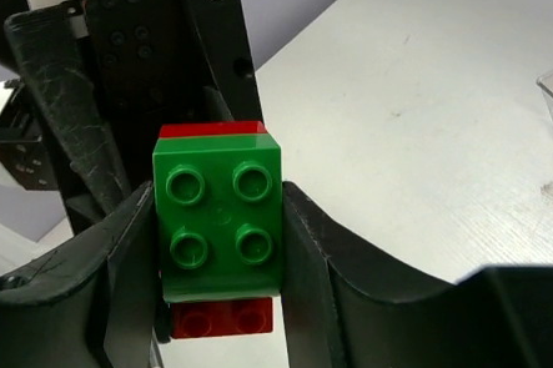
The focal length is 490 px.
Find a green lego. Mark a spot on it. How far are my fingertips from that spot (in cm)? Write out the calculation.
Where the fingertips would meet: at (217, 190), depth ≈ 14.9 cm
Green lego: at (217, 182), depth ≈ 12.2 cm
Ahead = object depth - fingertip depth = 12.2 - 14.9 = -2.7 cm
Right of the fingertips ≈ 0.0 cm
Down from the fingertips ≈ -0.6 cm
Straight-line distance = √(ahead² + right² + down²) = √((-2.7)² + 0.0² + (-0.6)²) = 2.8 cm
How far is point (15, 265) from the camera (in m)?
0.53
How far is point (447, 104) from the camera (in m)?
0.58
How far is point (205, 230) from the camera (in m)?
0.12
